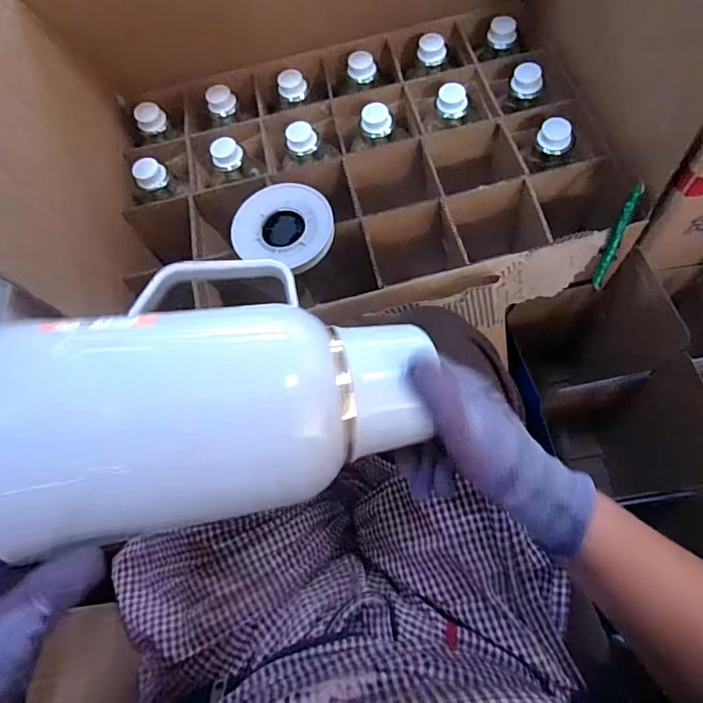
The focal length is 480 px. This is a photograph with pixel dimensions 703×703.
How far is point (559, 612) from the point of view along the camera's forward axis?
39.2 cm

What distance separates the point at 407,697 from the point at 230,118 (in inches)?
30.53

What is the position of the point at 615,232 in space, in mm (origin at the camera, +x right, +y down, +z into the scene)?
(314, -141, 549)

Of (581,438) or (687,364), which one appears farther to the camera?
(581,438)

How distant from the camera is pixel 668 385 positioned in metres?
0.556

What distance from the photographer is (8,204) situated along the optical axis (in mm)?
482

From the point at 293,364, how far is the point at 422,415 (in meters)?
0.084

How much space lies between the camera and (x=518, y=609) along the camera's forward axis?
15.37 inches

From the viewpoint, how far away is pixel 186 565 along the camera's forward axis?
452 mm

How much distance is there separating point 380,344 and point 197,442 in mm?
119

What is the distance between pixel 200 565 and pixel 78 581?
22.0 cm

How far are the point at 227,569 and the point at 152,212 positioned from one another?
50.4 centimetres

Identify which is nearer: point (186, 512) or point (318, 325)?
point (186, 512)

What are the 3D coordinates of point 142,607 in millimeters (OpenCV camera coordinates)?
(-184, 226, 455)

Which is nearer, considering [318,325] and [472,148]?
[318,325]

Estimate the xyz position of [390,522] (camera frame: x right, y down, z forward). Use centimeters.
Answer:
(3.8, 15.7, 45.2)

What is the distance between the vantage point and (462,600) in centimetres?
40.2

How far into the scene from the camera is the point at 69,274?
54.2 cm

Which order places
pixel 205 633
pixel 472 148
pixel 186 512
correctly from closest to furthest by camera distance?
pixel 186 512 < pixel 205 633 < pixel 472 148

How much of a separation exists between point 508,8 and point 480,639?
0.803 meters

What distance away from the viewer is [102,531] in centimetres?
24.5

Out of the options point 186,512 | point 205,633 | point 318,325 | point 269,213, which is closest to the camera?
point 186,512

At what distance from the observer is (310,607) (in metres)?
0.441
